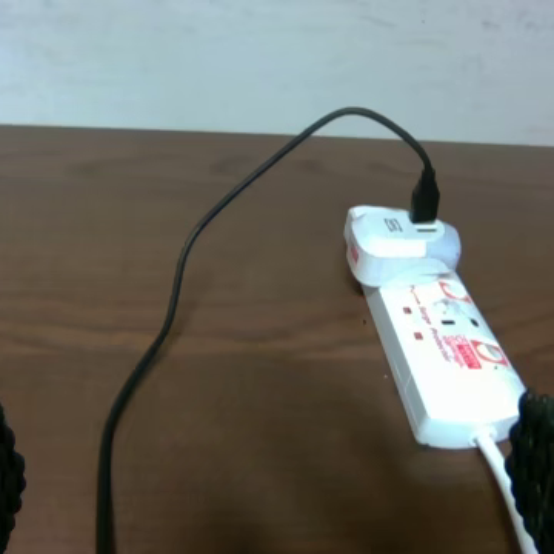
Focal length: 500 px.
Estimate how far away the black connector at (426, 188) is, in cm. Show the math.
True size ≈ 3.8 cm
Endpoints: (422, 222), (429, 164)
Size in pixels = √((429 − 422)² + (222 − 164)²) = 58 px
Distance from the camera = focal length × true size ÷ size in pixels = 500 × 3.8 ÷ 58 = 32.8 cm
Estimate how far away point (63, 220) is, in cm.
42.4
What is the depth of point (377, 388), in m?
0.295
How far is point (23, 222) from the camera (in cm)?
41.9
